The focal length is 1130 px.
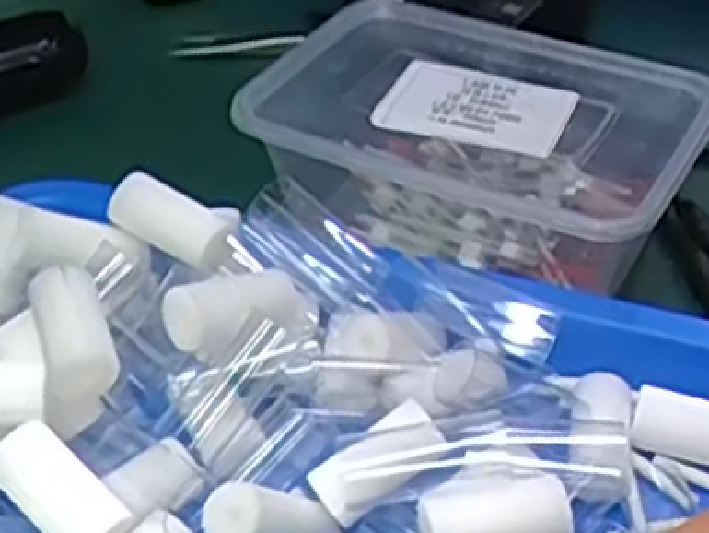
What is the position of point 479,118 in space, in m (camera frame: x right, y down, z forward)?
(0.048, -0.057, 0.432)

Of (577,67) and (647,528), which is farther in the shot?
(577,67)

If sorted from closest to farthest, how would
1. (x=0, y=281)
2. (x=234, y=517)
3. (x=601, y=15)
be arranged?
(x=234, y=517) < (x=0, y=281) < (x=601, y=15)

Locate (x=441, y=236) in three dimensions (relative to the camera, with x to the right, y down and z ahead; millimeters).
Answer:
(35, -12, 454)

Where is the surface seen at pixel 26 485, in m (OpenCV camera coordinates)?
(-0.092, 0.062, 0.323)

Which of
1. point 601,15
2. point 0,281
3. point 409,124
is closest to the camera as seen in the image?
point 0,281

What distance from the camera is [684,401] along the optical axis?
36.8cm

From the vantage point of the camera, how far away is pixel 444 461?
0.326m

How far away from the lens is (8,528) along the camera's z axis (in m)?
0.323

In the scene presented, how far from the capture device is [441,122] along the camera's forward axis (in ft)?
1.410

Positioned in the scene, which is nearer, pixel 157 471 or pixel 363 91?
pixel 157 471

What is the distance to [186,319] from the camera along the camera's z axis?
1.129 feet

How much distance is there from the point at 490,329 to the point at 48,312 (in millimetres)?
142

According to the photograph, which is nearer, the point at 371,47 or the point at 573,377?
the point at 573,377

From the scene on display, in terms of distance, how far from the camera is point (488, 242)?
44.1 cm

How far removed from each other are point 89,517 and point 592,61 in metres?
0.269

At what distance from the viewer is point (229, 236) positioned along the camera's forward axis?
1.275ft

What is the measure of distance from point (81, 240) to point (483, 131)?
0.152 m

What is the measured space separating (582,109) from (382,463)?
17.8cm

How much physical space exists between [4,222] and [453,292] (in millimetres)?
155

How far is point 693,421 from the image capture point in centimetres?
36.6

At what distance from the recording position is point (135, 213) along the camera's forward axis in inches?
15.47

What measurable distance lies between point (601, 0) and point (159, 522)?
1.310 feet
